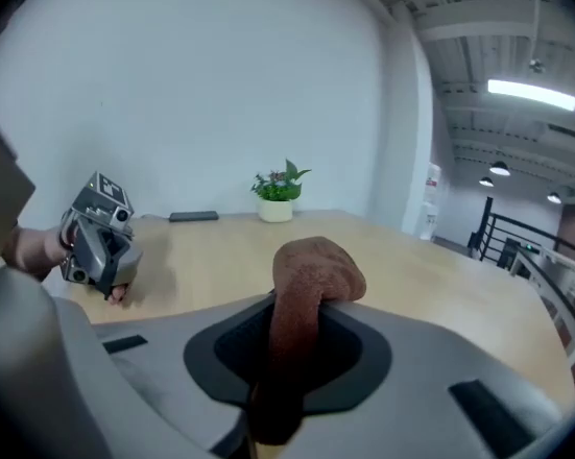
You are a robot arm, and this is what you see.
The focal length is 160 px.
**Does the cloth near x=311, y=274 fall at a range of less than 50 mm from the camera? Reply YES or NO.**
NO

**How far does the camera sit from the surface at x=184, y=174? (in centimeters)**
48

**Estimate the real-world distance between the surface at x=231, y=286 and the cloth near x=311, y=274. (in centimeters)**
20

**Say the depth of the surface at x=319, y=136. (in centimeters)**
71

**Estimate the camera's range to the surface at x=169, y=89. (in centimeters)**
34

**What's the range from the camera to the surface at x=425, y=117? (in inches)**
33

